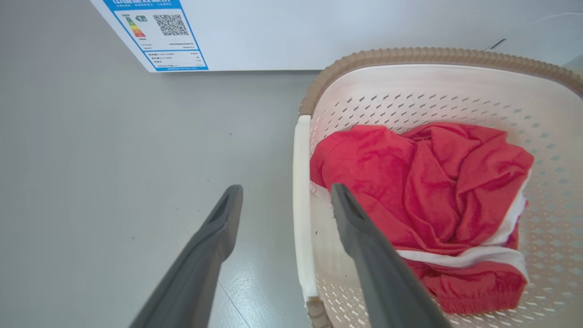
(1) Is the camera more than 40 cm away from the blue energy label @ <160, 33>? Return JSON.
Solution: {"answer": false}
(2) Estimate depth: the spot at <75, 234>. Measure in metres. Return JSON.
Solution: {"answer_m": 0.326}
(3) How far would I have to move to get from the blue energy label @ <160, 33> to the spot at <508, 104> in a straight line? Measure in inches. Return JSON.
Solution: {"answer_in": 15.7}
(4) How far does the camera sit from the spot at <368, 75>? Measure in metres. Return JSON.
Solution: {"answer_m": 0.214}
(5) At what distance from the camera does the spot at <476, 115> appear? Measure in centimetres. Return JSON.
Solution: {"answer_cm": 25.8}
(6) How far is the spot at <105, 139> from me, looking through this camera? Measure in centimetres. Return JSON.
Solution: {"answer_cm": 36.4}
